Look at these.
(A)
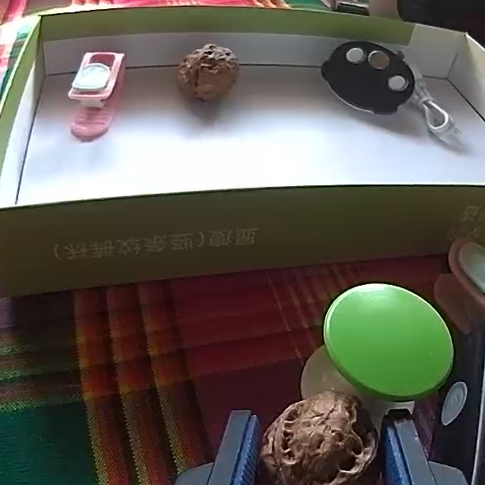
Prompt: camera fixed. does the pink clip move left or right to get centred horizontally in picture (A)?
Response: right

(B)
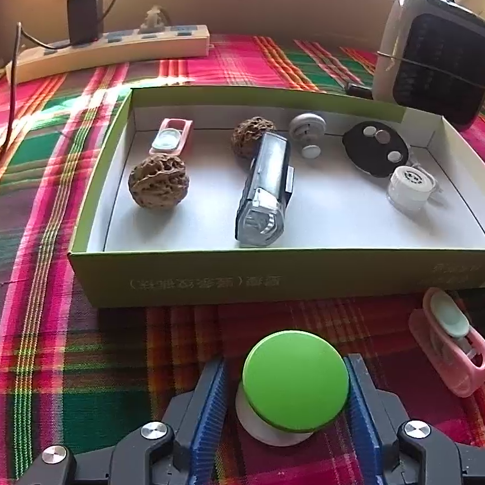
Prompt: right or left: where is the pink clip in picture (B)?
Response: right

